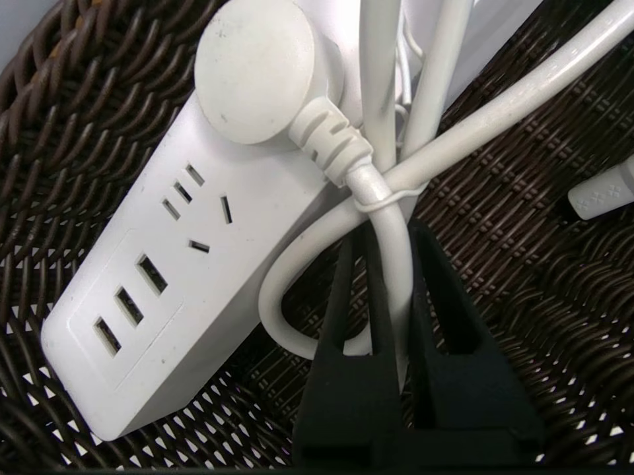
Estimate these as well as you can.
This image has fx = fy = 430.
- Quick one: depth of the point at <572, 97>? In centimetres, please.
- It's about 16.6 cm away.
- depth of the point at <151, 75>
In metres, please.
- I'd estimate 0.144 m.
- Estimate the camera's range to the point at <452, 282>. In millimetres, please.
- Maybe 99 mm.
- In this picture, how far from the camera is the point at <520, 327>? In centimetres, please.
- The camera is 16.0 cm from the point at <520, 327>.
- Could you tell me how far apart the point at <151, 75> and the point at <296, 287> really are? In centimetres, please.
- About 10.6 cm, straight-line.
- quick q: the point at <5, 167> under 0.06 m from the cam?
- no
